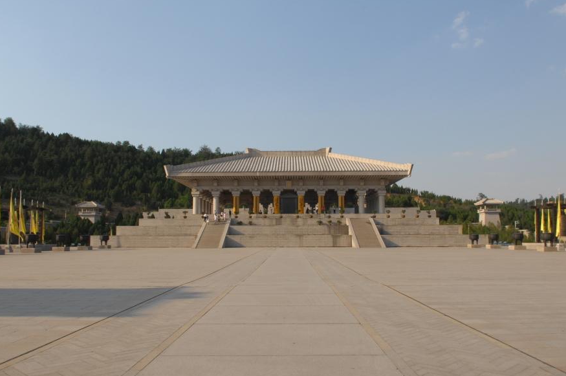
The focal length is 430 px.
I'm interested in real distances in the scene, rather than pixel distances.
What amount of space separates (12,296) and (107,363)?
13.9 ft

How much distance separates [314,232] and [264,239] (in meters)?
3.26

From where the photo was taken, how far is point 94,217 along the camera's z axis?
55.2 meters

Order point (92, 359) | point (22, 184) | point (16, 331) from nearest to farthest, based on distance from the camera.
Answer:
1. point (92, 359)
2. point (16, 331)
3. point (22, 184)

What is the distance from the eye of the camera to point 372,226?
91.8 feet

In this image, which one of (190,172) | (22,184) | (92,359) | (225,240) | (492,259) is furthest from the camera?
(22,184)

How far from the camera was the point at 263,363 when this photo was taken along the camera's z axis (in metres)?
3.06

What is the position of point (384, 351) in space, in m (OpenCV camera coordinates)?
(0.79, 1.27, 3.34)

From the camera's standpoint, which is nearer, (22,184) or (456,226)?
(456,226)

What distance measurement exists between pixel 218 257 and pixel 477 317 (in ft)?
40.5

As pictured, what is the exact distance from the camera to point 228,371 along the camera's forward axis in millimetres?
2877

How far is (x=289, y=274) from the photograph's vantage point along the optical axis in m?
9.16

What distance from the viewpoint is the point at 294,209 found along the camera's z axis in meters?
42.2

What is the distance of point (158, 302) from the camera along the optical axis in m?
5.65

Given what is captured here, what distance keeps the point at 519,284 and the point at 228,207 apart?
161 feet

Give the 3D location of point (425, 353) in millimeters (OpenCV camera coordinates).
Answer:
(1093, 1273, 3276)

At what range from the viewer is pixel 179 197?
257 ft

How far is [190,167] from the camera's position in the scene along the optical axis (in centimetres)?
3803

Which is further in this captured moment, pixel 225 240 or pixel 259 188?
pixel 259 188

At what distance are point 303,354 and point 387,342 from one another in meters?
0.81

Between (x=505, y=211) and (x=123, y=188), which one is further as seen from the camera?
(x=123, y=188)

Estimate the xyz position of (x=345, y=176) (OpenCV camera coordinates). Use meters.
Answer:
(5.38, -0.93, 36.88)

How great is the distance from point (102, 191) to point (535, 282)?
80.9 meters
